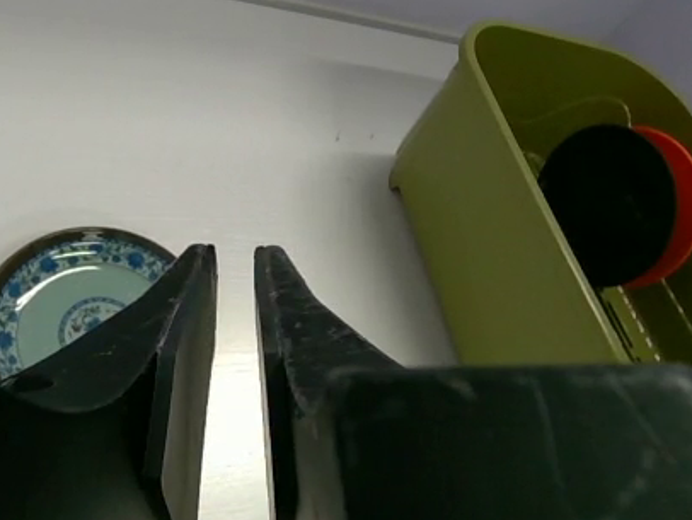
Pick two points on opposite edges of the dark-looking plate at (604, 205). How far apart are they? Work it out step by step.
True size: about 14.0 cm
Edges: (581, 129), (650, 268)
Size in the image = sqrt((650 - 581)^2 + (268 - 129)^2) = 155 px
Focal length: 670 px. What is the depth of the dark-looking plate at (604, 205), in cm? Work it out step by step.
Distance from the camera = focal length * true size / size in the image = 670 * 14.0 / 155 = 60.5 cm
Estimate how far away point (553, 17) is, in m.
0.92
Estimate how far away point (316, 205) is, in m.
0.59
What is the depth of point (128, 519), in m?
0.07
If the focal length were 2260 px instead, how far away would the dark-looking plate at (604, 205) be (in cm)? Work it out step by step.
Distance from the camera = focal length * true size / size in the image = 2260 * 14.0 / 155 = 204.1 cm
